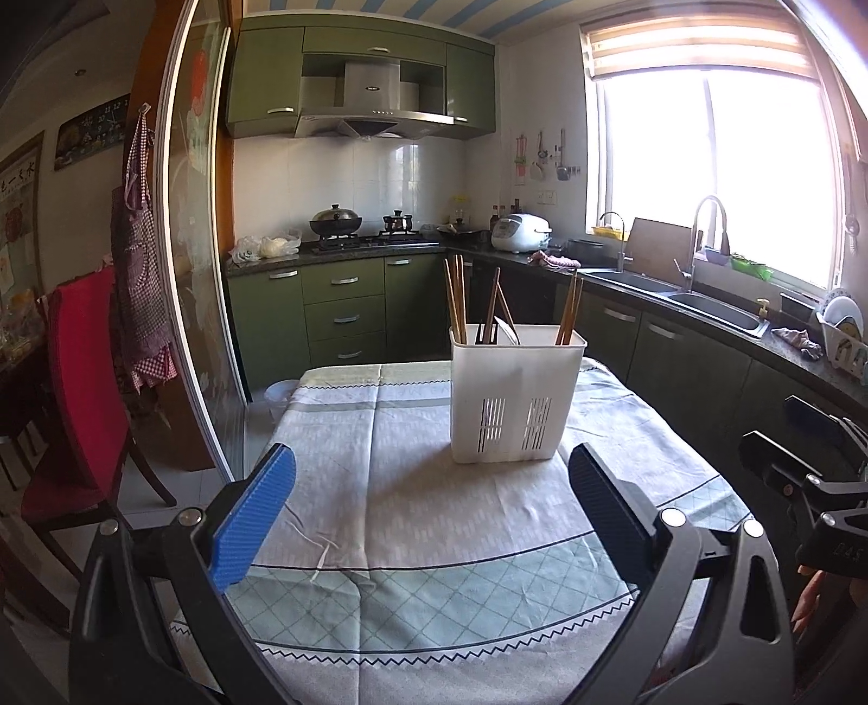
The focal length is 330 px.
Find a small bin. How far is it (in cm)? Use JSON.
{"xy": [510, 392], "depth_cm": 34.1}
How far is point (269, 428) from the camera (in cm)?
153.9
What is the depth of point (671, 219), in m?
1.222
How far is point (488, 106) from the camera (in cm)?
181.6
